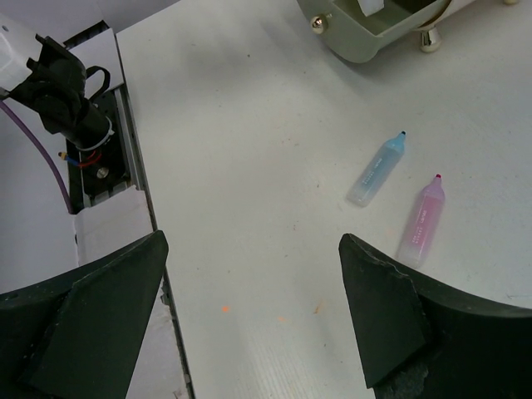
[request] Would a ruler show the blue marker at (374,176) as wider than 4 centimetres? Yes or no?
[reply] No
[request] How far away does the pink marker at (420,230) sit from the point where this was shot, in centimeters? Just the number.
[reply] 31.4
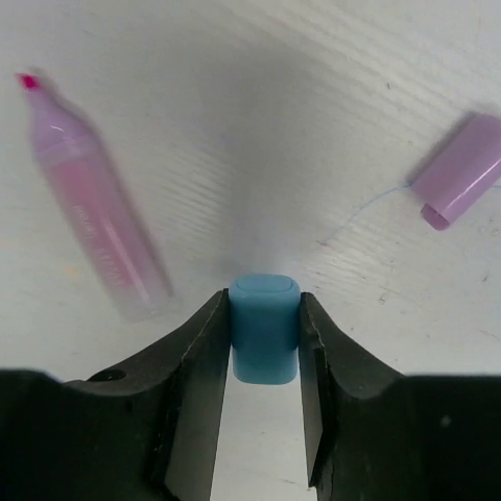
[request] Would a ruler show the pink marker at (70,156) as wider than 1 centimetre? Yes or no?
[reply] Yes
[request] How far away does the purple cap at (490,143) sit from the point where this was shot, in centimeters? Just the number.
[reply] 14.7
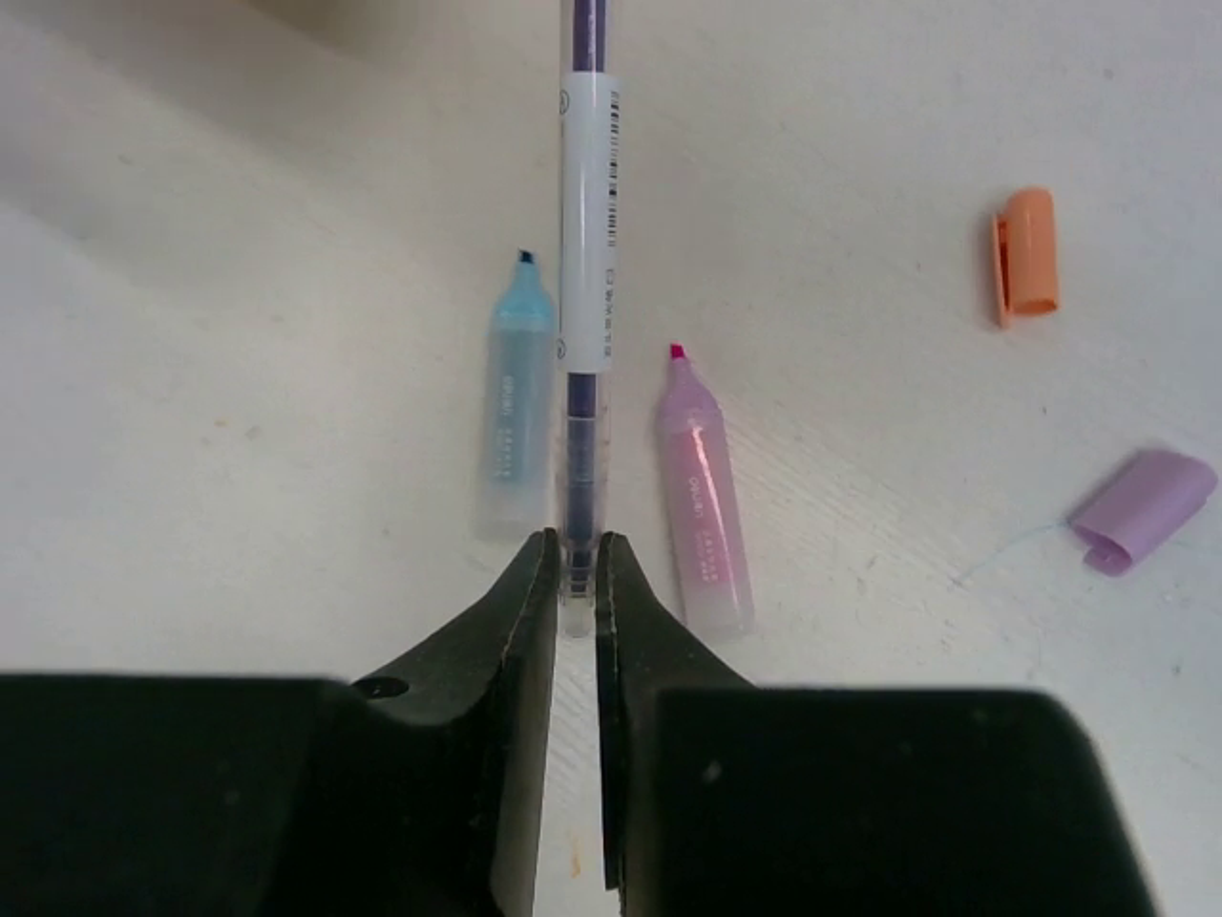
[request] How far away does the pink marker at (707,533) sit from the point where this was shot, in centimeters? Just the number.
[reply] 25.9
